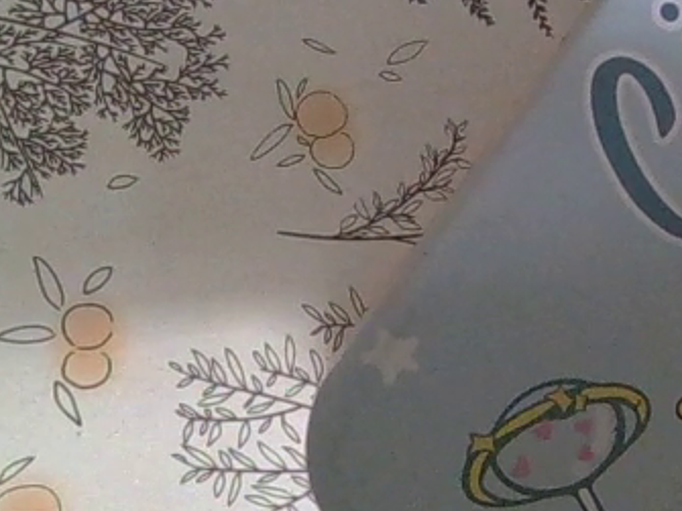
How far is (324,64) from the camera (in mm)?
164

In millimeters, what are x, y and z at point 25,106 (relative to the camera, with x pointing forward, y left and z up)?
(164, 61, 29)

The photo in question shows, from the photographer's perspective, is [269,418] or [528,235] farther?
[269,418]

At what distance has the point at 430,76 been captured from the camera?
6.44 inches

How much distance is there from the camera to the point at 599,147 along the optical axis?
8.4 centimetres

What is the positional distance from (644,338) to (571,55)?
0.03 meters

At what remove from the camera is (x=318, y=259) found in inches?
6.36

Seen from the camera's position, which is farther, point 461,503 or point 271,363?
point 271,363

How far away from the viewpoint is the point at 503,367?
83mm

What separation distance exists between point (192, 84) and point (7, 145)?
0.04m

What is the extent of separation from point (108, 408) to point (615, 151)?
11.4 centimetres

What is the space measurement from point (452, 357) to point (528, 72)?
0.10 m

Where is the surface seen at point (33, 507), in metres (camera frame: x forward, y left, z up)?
(0.159, 0.058, -0.048)

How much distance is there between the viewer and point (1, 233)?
0.531ft

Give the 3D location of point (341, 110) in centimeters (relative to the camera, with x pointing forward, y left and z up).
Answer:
(16.3, 0.0, 2.9)

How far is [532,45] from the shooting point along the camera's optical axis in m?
0.16

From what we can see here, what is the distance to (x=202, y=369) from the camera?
16.0 centimetres

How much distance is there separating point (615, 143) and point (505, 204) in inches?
0.56

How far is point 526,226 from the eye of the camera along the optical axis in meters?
0.08

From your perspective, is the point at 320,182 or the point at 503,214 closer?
the point at 503,214

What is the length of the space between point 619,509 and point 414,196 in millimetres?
90
